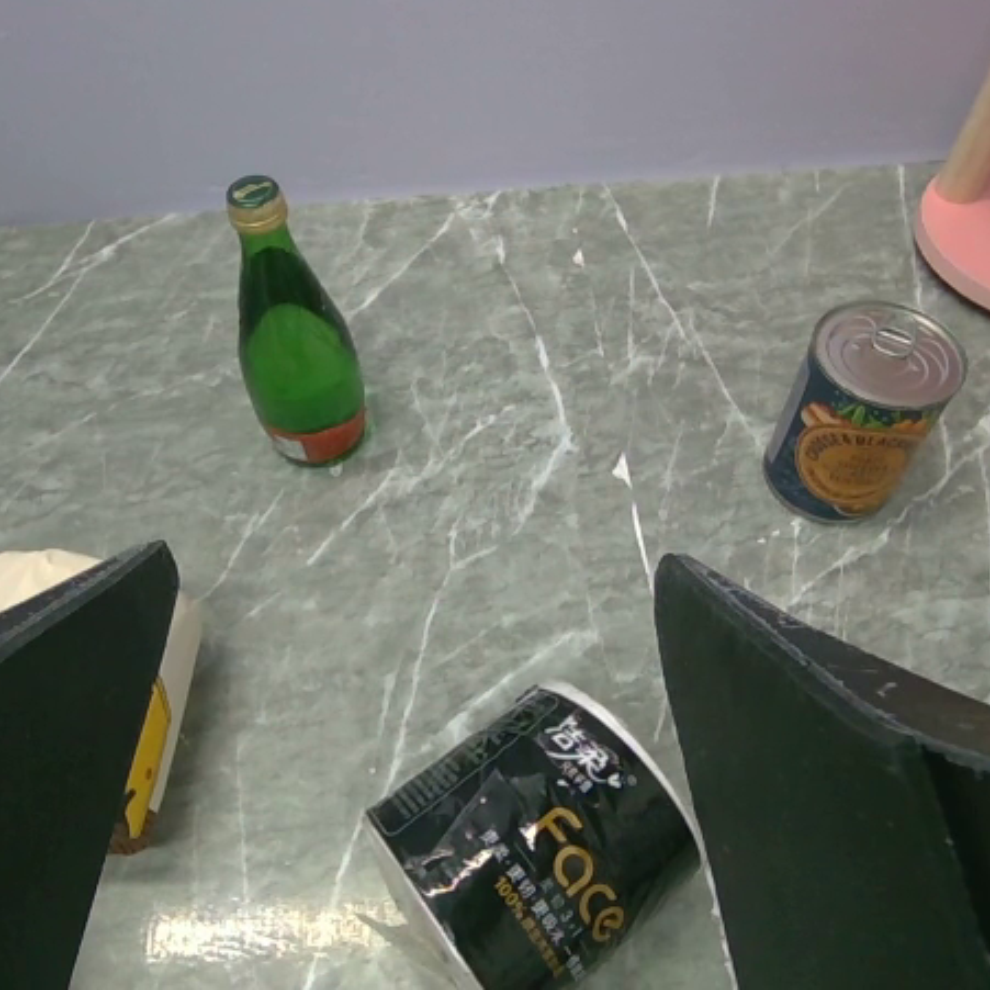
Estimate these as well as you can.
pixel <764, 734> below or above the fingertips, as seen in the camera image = below
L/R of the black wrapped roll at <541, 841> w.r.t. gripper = right
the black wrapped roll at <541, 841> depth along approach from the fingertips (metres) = 0.013
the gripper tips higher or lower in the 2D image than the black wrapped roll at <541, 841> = higher
